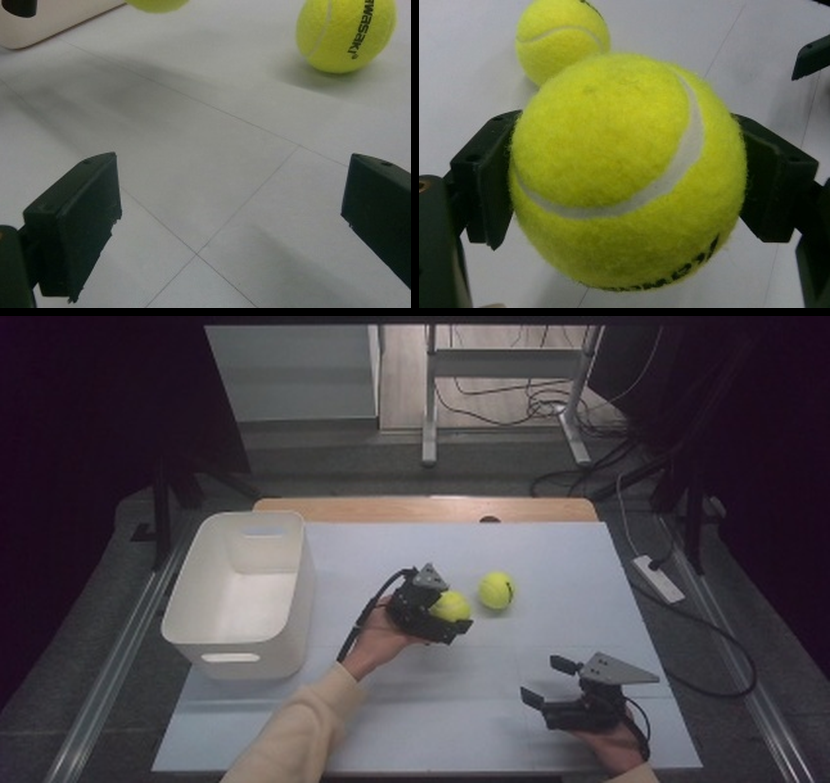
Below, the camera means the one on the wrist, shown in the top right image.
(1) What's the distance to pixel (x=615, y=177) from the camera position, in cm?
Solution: Approximately 6.1 cm.
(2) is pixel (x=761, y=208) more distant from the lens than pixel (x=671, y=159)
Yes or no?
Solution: Yes.
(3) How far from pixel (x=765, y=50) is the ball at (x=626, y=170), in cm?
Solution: Approximately 28.9 cm.
